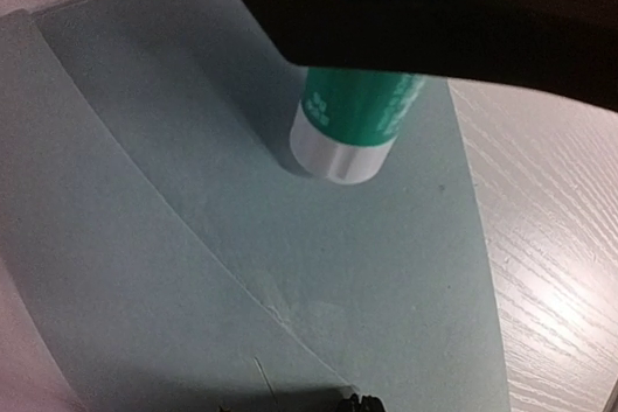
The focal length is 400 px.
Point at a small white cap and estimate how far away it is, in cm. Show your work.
Position in the image: (345, 163)
Edge pixels: (291, 134), (380, 168)
Size in the image = √((380 - 291)² + (168 - 134)²) = 95 px
Physical size ≈ 1.8 cm
Depth = focal length · physical size / size in the image = 400 · 1.8 / 95 = 7.6 cm
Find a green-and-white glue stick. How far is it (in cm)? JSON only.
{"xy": [351, 114], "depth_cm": 6.3}
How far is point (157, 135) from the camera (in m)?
0.068
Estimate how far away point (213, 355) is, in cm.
7.7
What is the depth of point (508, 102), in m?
0.113
